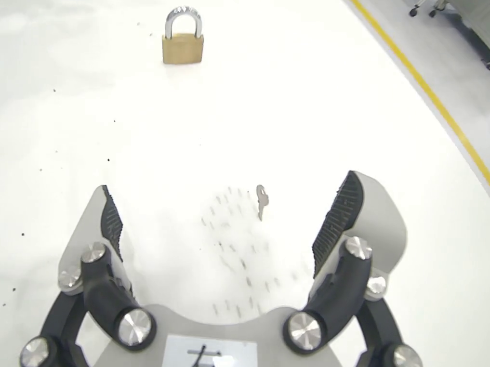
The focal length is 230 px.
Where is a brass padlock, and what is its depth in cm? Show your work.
Position in the image: (183, 42)
Opposite edges: (181, 6), (184, 64)
Size in pixels = √((184 - 181)² + (64 - 6)²) = 58 px
Actual size ≈ 6.0 cm
Distance from the camera = focal length · actual size / size in pixels = 230 · 6.0 / 58 = 23.8 cm
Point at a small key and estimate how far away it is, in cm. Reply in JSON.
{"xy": [260, 200], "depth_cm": 21.9}
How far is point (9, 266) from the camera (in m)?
0.165
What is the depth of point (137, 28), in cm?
27.7
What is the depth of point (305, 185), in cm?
23.3
